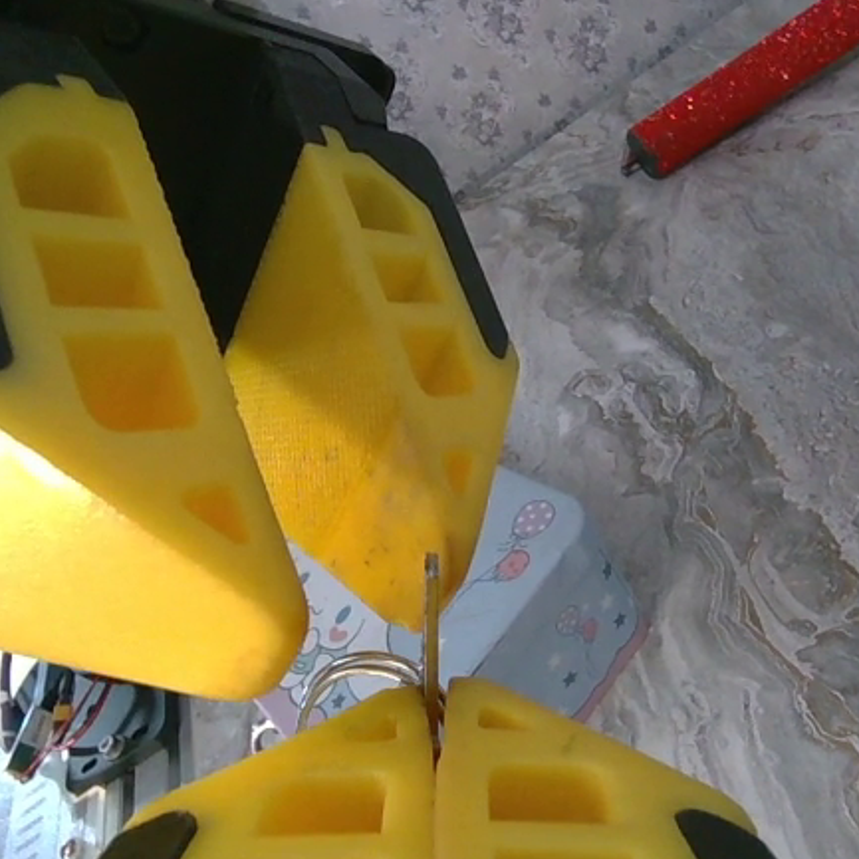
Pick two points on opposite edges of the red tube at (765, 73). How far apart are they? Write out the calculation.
Physical size ≈ 3.8 cm
Opposite edges: (749, 50), (781, 97)
Apparent size = sqrt((781 - 749)^2 + (97 - 50)^2) = 57 px
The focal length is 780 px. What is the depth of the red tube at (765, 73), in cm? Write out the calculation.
Distance from the camera = focal length * physical size / apparent size = 780 * 3.8 / 57 = 52.0 cm
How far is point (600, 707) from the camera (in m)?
0.301
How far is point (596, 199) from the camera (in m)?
0.564
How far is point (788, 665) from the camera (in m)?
0.275
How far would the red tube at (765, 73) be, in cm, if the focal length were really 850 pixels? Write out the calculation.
Distance from the camera = focal length * physical size / apparent size = 850 * 3.8 / 57 = 56.7 cm
